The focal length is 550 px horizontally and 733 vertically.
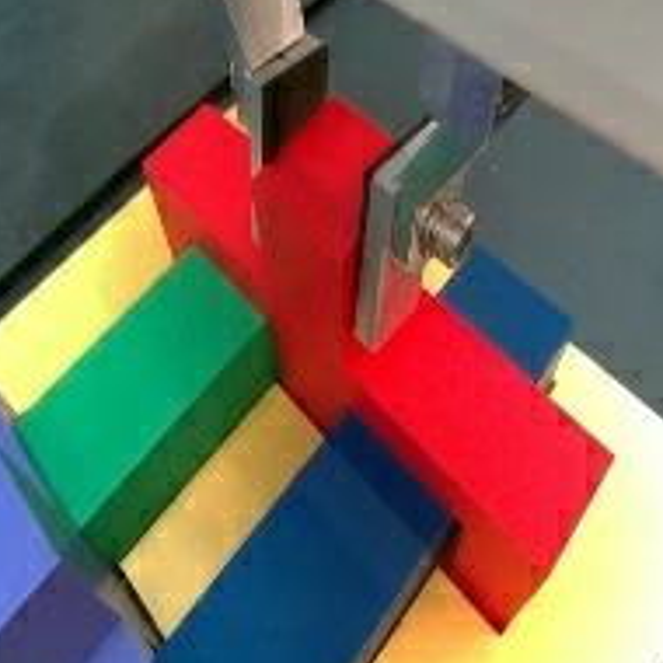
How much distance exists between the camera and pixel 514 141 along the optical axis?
323 millimetres

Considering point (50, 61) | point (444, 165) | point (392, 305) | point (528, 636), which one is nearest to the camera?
point (444, 165)

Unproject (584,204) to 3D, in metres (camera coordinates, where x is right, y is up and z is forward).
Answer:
(0.133, 0.050, 0.300)

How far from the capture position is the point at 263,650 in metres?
0.133

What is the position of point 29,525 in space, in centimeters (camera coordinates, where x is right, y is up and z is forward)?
(-5.8, -2.8, 9.9)

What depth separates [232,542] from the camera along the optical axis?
0.171 meters

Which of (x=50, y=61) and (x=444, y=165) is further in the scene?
(x=50, y=61)

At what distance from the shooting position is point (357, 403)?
6.05 inches

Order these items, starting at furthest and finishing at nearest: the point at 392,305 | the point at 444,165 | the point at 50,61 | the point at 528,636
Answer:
the point at 50,61 → the point at 528,636 → the point at 392,305 → the point at 444,165

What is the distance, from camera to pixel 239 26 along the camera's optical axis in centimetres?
12.1

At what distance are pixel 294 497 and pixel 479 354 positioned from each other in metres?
0.058

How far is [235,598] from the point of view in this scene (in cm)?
13.8

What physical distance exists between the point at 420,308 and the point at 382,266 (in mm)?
37

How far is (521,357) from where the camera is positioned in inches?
6.51

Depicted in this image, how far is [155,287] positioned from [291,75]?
0.079 m

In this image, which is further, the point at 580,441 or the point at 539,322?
the point at 539,322

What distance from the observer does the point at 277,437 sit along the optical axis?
0.187 meters

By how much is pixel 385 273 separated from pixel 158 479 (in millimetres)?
90

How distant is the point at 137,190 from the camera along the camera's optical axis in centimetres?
32.1

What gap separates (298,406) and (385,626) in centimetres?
6.7

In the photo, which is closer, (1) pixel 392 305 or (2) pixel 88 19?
(1) pixel 392 305

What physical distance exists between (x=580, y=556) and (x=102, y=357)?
15.5cm

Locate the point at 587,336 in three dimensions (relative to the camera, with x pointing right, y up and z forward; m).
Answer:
(0.120, -0.002, 0.264)
